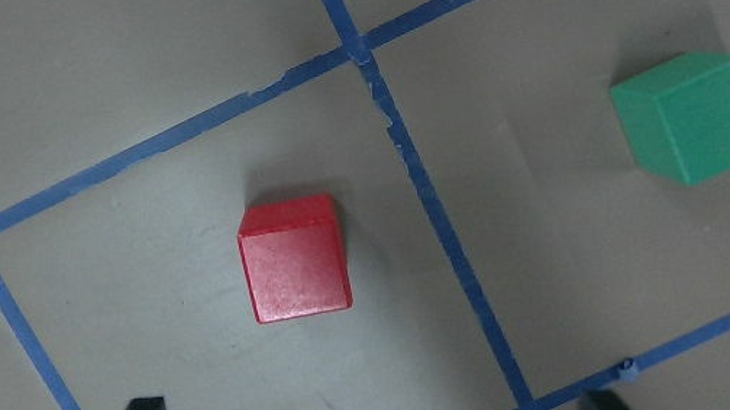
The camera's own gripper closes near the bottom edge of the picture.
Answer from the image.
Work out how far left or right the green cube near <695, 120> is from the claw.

I'd say 166 millimeters right.

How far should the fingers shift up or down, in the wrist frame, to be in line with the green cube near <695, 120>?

About 61 millimeters up.

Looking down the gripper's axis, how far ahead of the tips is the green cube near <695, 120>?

That'd be 166 millimeters.

